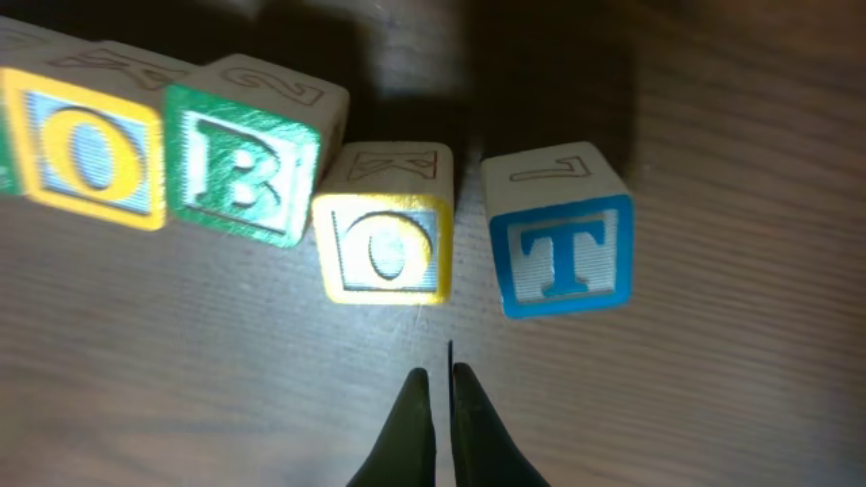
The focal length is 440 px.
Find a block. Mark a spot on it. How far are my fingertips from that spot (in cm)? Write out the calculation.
Where the fingertips would meet: at (427, 402), depth ≈ 9.5 cm
Block: at (558, 200), depth ≈ 9.3 cm
Ahead = object depth − fingertip depth = 9.3 − 9.5 = -0.2 cm
Right of the fingertips ≈ 2.8 cm
Down from the fingertips ≈ -4.3 cm
Straight-line distance = √(ahead² + right² + down²) = √((-0.2)² + 2.8² + (-4.3)²) = 5.1 cm
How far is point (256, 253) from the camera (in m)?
0.14
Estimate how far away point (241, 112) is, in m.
0.09
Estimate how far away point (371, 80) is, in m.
0.11
